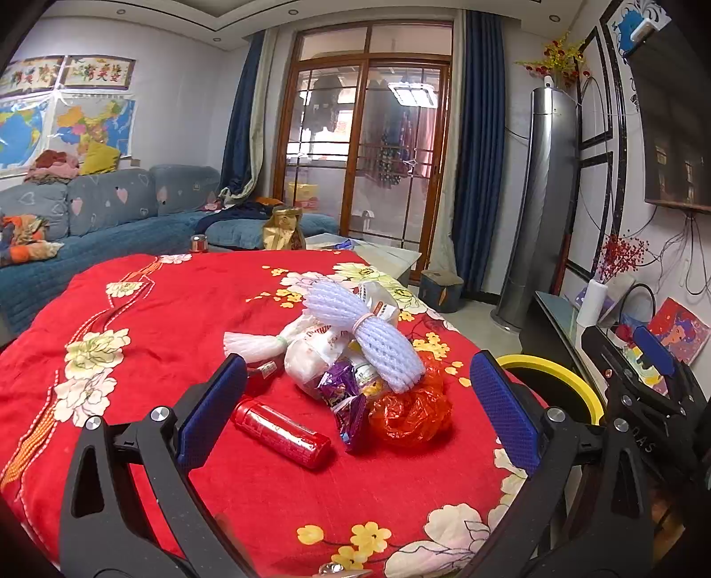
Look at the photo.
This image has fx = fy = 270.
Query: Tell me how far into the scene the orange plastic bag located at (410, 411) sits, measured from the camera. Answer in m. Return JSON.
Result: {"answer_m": 0.219}
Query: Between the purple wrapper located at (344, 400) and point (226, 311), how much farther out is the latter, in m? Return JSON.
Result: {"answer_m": 0.179}
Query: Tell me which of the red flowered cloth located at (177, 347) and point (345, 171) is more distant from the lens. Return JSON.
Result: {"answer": "point (345, 171)"}
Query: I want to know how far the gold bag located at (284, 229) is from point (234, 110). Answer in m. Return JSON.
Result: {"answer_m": 2.189}
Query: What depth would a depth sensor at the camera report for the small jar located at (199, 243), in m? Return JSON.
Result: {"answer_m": 0.811}
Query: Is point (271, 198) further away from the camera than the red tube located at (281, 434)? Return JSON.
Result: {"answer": true}
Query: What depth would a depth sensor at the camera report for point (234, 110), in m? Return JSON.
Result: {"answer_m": 2.255}
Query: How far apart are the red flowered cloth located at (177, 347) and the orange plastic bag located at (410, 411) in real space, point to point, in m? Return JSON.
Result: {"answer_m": 0.301}
